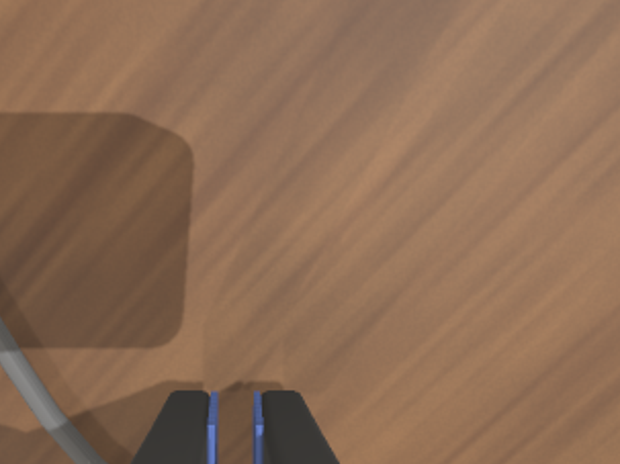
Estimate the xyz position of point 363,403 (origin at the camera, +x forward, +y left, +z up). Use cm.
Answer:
(13.4, -1.1, -3.7)

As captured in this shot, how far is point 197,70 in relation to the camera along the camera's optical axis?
0.395 ft

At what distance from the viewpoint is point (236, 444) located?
0.436 ft

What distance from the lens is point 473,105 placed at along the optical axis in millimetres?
127

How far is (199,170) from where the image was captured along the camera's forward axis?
123mm

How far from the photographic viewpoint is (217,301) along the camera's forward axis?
0.128 m

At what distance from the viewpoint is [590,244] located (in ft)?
0.438

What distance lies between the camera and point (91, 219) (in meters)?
0.122

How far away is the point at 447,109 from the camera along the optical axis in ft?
0.415

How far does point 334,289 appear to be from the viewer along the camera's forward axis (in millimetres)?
130
